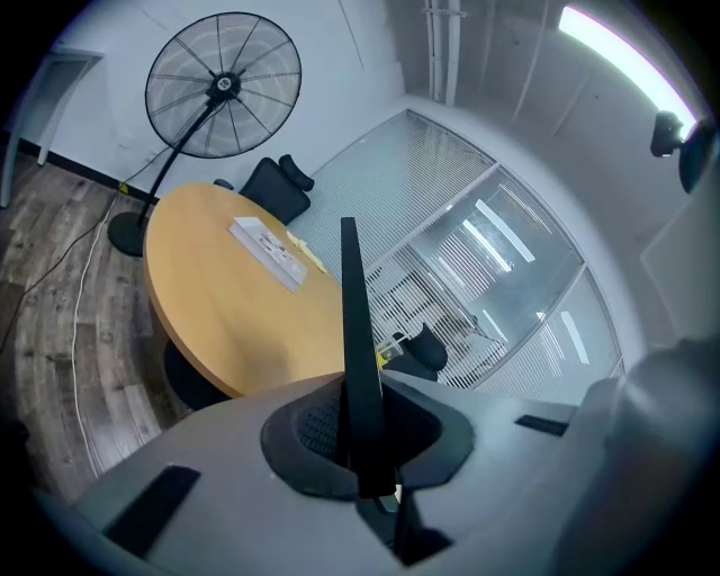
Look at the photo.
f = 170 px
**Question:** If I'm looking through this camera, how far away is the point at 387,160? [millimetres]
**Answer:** 1234 millimetres.

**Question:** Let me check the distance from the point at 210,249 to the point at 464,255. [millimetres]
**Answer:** 1266 millimetres.

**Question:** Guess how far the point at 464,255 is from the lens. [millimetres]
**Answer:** 1033 millimetres.

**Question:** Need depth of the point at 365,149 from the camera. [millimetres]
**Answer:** 1304 millimetres.

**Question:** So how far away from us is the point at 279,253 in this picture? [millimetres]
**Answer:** 499 millimetres.

